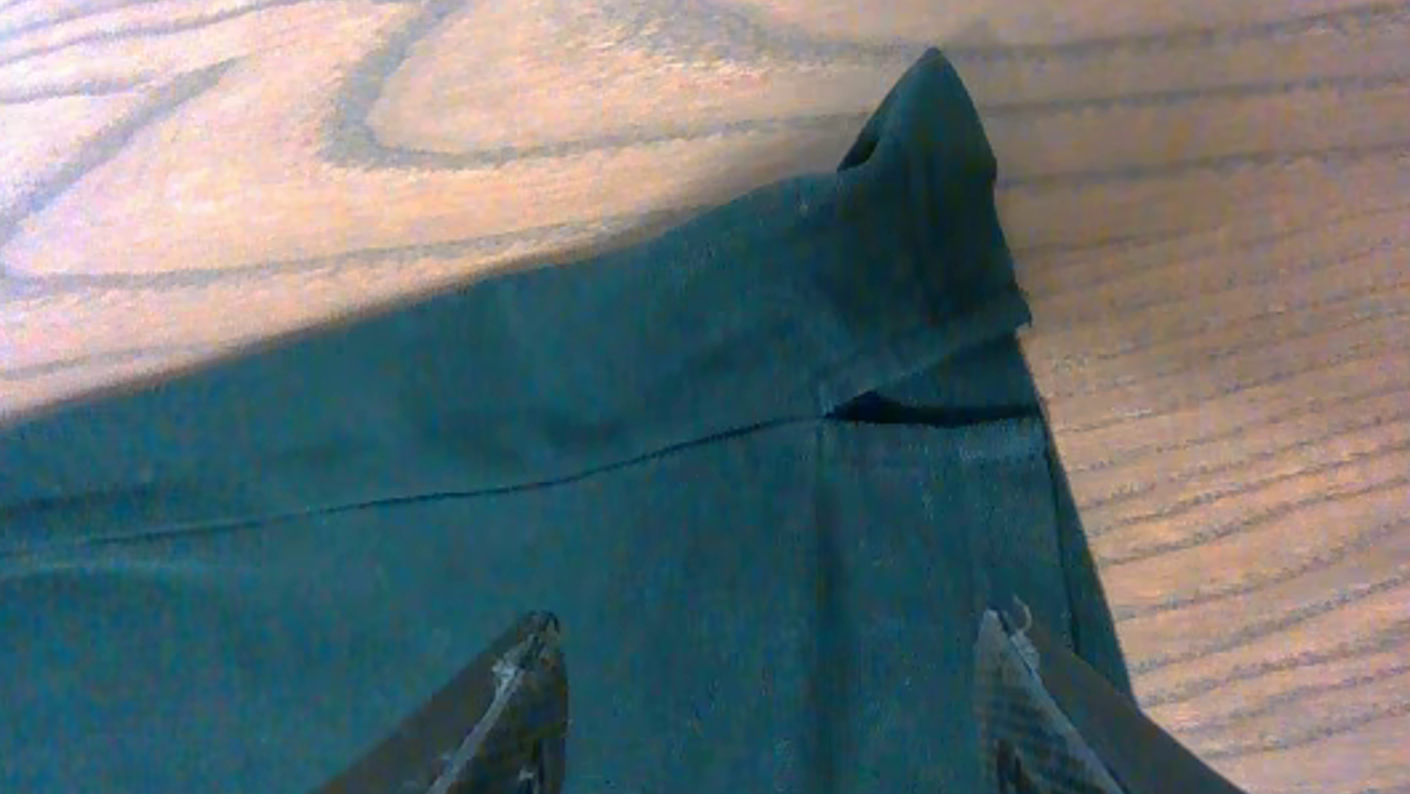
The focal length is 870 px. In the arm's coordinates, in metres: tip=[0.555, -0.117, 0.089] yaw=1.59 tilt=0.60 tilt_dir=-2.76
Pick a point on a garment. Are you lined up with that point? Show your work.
Garment: pixel (686, 440)
Where the gripper would land if lowered straight down: (870, 579)
Error right in the image ≈ -0.041 m
Error up in the image ≈ 0.030 m
Image right, in the arm's axes = (cos(yaw), sin(yaw)) = (cos(1.59), sin(1.59)) = (-0.019, 1.000)
Image up, in the arm's axes = (-sin(yaw), cos(yaw)) = (-1.000, -0.019)
Move = error right × image right + error up × image up = -0.041 × (-0.019, 1.000) + 0.030 × (-1.000, -0.019) = (-0.029, -0.042) m
Goal = tip + move = (0.555, -0.117) + (-0.029, -0.042) = (0.526, -0.159) m
Distance to move = √((-0.029)² + (-0.042)²) = 0.051 m
Lined up (within 0.02 m)? 0.051 ≥ 0.02, so no
